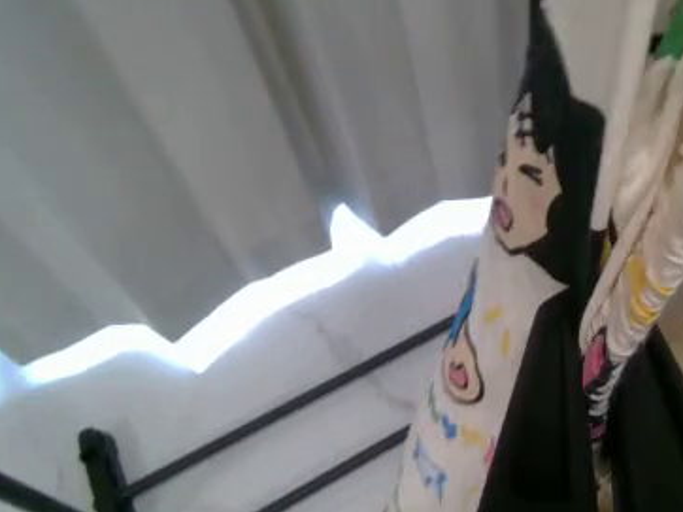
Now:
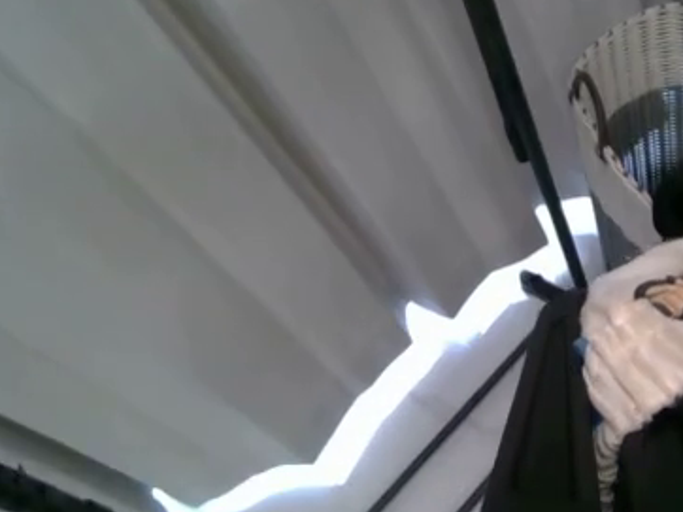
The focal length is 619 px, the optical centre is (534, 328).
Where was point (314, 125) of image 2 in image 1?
out of view
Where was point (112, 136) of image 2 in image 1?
out of view
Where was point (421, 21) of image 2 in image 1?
out of view
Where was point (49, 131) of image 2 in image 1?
out of view
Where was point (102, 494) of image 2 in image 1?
out of view
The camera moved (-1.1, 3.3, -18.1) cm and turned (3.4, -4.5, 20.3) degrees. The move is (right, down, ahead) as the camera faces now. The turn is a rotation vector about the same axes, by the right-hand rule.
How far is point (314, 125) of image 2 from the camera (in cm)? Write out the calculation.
In image 1: out of view, so can't triangulate
Estimated depth ≈ 99.1 cm
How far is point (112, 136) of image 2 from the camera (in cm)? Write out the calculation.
In image 1: out of view, so can't triangulate
Estimated depth ≈ 80.6 cm
